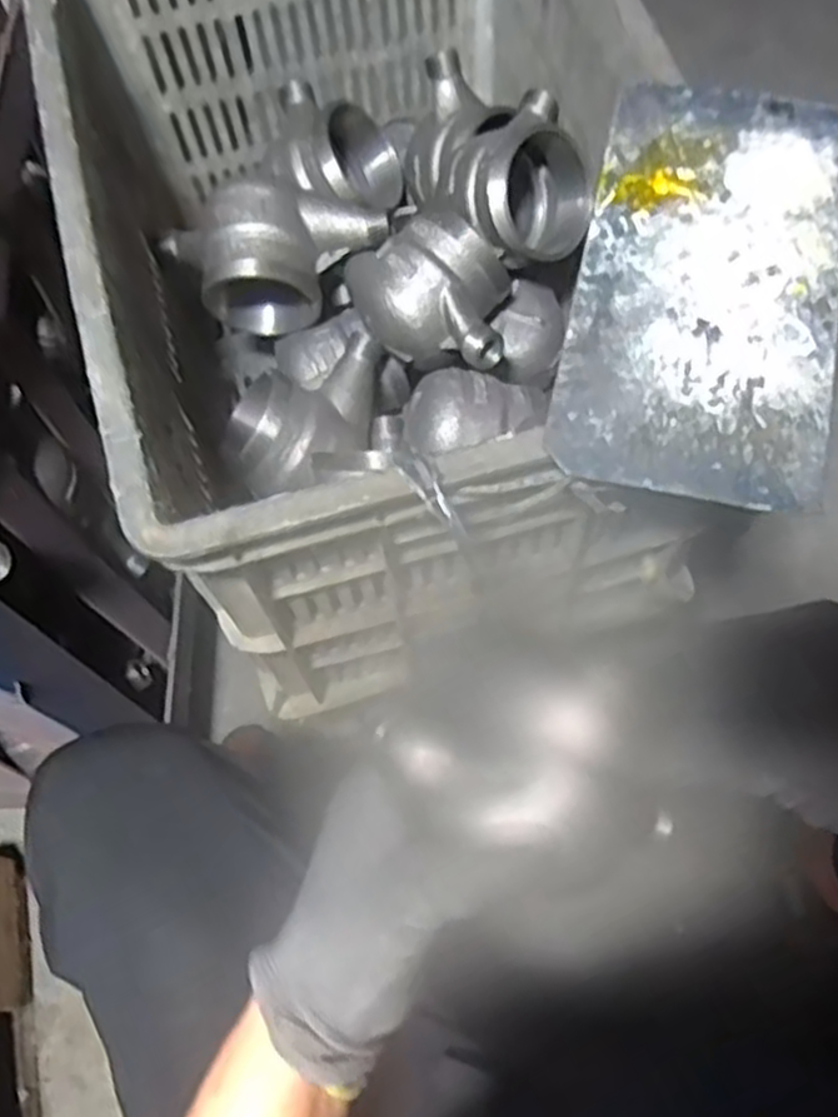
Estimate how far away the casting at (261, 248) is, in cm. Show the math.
Edge pixels: (351, 203), (227, 327)
True size ~ 12.0 cm
Size in pixels = sqrt((351 - 227)**2 + (327 - 203)**2) = 175 px
Focal length ~ 880 px
Depth = focal length * true size / size in pixels = 880 * 12.0 / 175 = 60.3 cm
